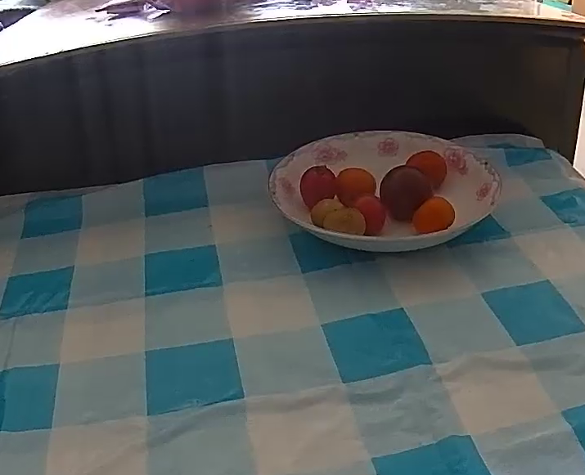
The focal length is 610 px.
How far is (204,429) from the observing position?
30.5 centimetres

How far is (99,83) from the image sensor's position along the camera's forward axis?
0.497 meters

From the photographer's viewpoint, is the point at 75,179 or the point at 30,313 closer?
the point at 30,313

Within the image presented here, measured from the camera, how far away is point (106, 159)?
53.7 centimetres

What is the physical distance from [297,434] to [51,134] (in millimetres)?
365

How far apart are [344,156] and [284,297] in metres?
0.179

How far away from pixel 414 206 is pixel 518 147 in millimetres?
197

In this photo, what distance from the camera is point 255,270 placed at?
0.430m

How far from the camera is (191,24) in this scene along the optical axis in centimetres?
49.6

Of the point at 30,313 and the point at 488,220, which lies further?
the point at 488,220

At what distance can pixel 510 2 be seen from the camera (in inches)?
23.81

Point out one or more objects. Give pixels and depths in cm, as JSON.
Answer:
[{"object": "fruit bowl", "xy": [479, 203], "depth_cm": 45.7}]

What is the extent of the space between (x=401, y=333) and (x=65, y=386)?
0.675 ft

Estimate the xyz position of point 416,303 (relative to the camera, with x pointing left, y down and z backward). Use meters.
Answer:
(-0.080, 0.042, -0.387)

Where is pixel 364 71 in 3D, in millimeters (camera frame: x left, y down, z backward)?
(-64, -151, -533)

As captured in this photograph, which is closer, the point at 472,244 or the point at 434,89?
the point at 472,244

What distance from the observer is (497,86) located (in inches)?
22.14

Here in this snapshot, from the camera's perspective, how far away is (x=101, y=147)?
531mm
